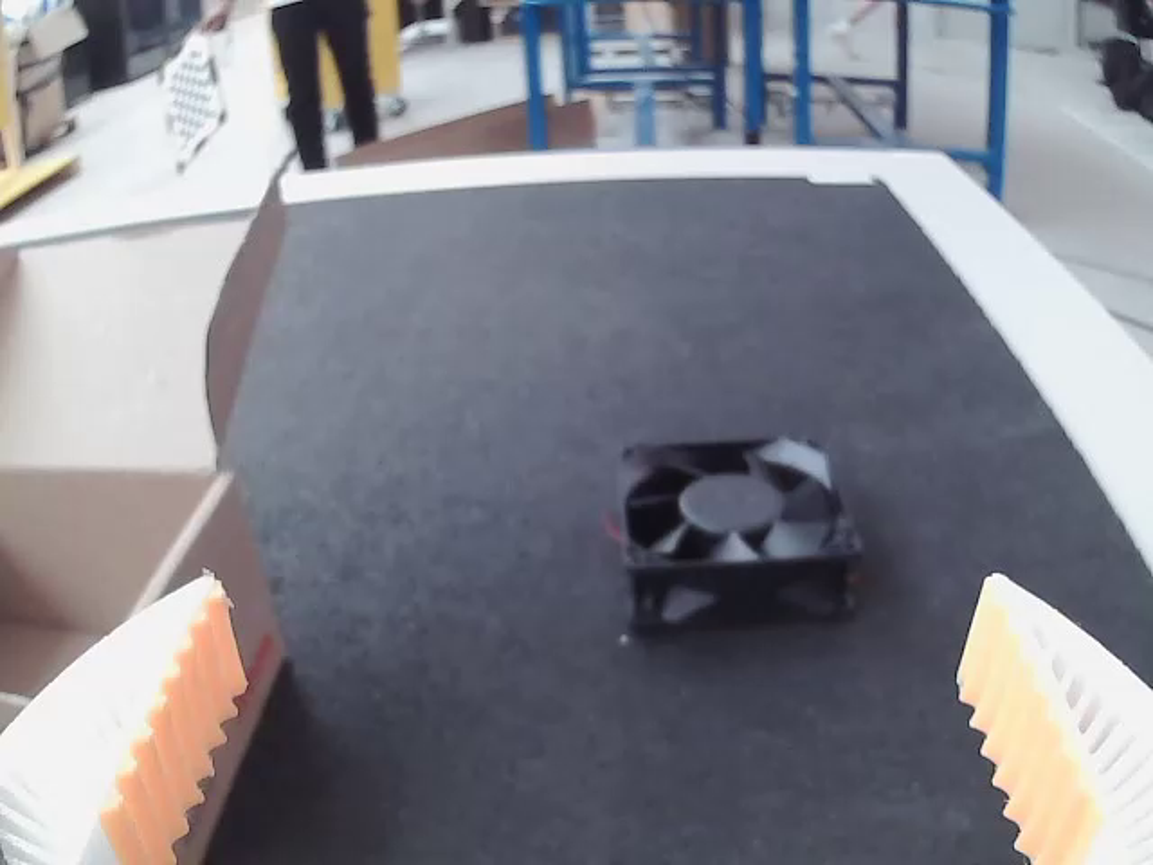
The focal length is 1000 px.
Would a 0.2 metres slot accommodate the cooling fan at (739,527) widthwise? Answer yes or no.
Yes.
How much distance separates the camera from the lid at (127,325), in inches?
14.7 inches.
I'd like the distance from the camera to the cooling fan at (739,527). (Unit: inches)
15.3 inches.
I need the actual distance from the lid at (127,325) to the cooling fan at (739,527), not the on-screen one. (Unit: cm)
26.7 centimetres.
